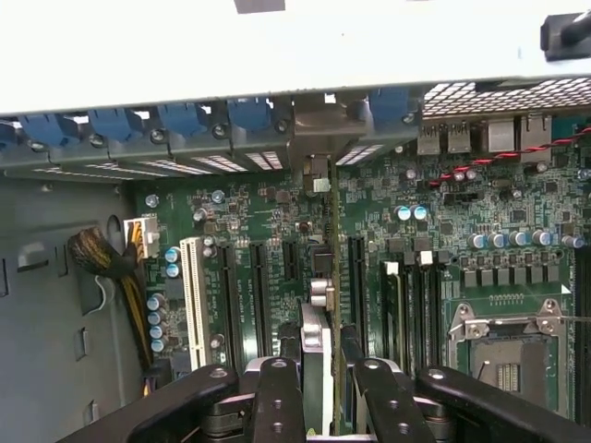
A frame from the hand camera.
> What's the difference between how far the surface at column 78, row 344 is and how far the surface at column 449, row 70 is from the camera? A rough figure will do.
10 cm
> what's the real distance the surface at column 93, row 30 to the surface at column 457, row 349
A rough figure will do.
25 cm
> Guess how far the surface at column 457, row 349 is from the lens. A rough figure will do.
23 cm
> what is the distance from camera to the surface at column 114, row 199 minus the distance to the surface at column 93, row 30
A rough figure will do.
14 cm
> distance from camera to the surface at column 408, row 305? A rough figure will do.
23 cm
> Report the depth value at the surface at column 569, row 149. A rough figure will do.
22 cm
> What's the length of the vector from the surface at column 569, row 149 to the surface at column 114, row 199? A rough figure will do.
28 cm
